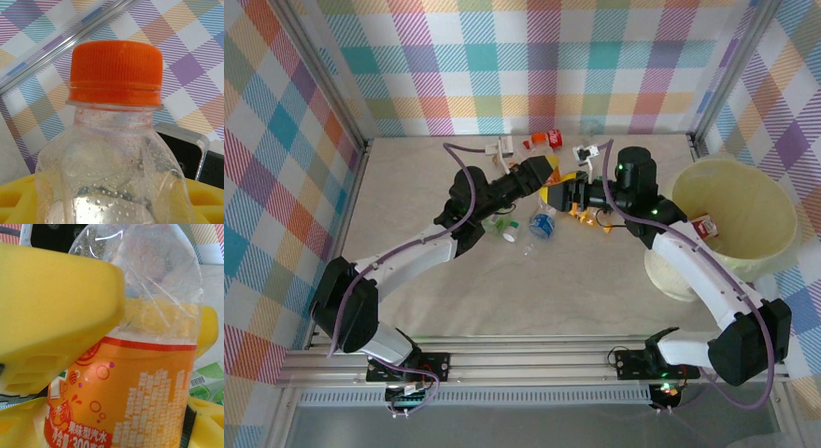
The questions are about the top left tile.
> Edge to edge, how wide is the orange cap at (116, 70) (millimeters)?
about 23 millimeters
> How long is the orange cap at (116, 70), as best you can tell (millimeters)?
about 38 millimeters
> i need the depth for the orange cap at (116, 70)
Give it in millimeters.
about 66 millimeters
